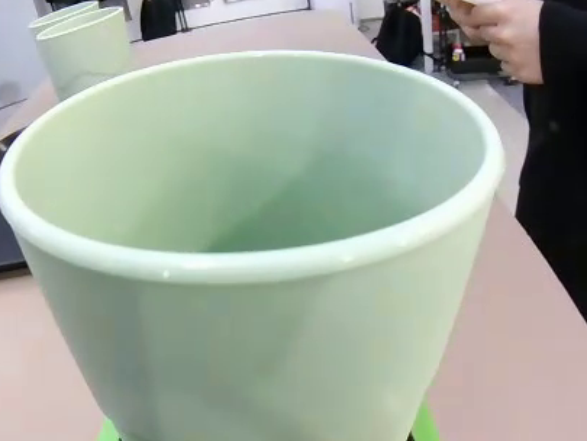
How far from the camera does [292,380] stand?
70 mm

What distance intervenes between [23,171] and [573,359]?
288 mm

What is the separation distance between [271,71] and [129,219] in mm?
47

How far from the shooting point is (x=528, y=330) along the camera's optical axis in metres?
0.287

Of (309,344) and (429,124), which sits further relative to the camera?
(429,124)

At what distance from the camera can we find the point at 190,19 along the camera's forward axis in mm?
4115

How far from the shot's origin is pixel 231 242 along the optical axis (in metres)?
0.133

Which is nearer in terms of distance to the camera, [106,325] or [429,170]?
[106,325]

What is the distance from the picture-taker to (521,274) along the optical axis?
32.5 cm

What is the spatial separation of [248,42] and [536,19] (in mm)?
557

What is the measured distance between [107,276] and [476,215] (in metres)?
0.049

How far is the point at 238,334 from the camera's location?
6.5cm

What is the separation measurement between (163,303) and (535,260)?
327 mm

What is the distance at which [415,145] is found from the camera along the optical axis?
106 millimetres

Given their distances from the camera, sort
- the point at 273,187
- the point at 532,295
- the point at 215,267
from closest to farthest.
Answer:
the point at 215,267 < the point at 273,187 < the point at 532,295

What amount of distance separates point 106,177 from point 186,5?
14.471 ft

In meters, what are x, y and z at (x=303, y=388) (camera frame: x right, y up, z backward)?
(0.002, -0.023, -0.071)

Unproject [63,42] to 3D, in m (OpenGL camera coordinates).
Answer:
(-0.200, 0.161, -0.419)

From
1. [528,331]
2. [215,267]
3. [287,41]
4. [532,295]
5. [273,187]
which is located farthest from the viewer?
[287,41]

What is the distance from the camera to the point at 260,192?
0.423 ft

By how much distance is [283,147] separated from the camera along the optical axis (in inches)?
4.91

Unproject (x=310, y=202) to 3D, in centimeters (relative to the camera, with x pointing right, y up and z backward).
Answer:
(0.4, 0.4, -12.8)

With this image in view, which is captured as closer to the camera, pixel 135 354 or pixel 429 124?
pixel 135 354
